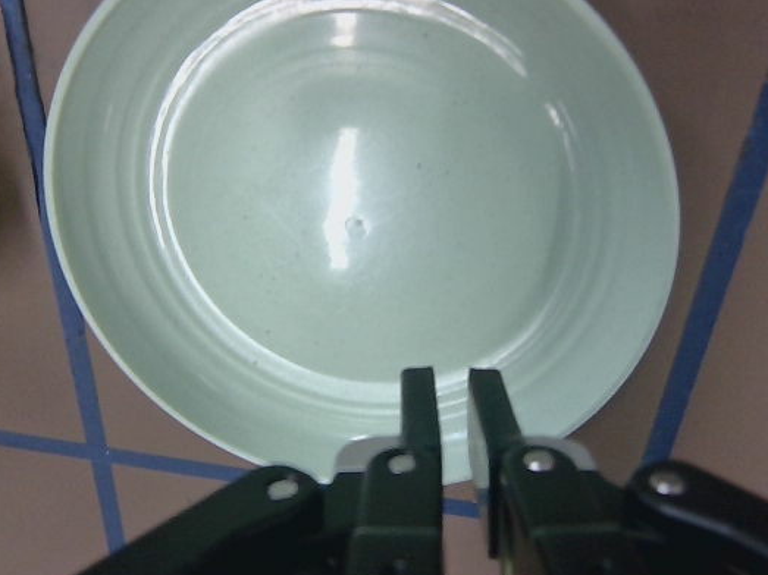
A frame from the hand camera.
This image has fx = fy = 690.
Question for the scene: gripper goes 0.15m ahead in its facing direction — is the plate near [348, 232] still beyond it? Answer yes or no.
No.
To center the plate near [348, 232] on the gripper's axis, what sideways and vertical motion is required (m)?
Left 0.03m, up 0.03m.
